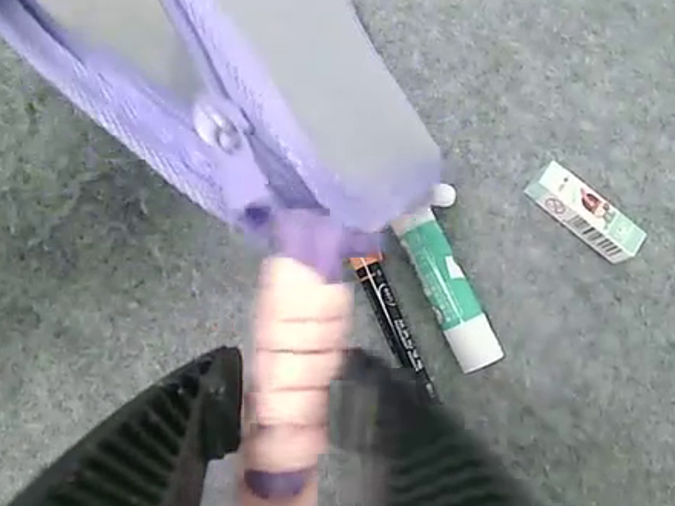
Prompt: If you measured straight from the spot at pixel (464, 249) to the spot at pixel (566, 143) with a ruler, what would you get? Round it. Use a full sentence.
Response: The distance of the spot at pixel (464, 249) from the spot at pixel (566, 143) is about 3in.

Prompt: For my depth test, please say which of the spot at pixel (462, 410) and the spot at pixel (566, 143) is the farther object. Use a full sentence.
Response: Of the spot at pixel (462, 410) and the spot at pixel (566, 143), the more remote from the camera is the spot at pixel (566, 143).

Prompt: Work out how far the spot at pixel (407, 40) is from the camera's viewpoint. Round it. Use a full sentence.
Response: Seen from the camera, the spot at pixel (407, 40) lies at a depth of 14in.

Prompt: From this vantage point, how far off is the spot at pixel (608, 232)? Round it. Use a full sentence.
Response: In camera coordinates, the spot at pixel (608, 232) has a depth of 13in.

